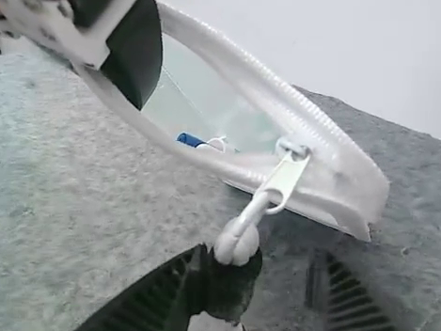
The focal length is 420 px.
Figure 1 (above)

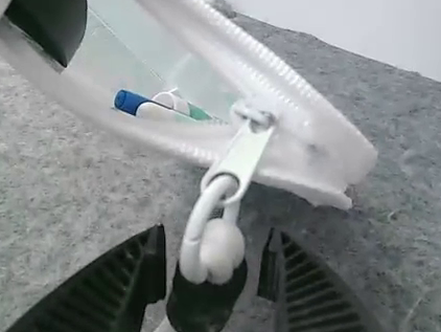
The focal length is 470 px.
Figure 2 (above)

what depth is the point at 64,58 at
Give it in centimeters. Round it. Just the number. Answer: 16
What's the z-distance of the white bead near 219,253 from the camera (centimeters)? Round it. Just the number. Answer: 12
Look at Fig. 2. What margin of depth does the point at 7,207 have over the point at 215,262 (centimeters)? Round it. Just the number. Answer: 16
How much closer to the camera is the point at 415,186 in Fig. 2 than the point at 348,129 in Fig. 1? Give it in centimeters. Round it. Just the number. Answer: 12
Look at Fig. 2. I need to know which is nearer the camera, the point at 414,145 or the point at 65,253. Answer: point at 65,253
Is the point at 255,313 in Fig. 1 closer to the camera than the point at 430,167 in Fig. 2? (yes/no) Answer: Yes
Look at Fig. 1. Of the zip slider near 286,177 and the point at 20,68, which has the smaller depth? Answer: zip slider near 286,177
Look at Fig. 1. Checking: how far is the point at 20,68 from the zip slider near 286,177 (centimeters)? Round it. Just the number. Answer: 50
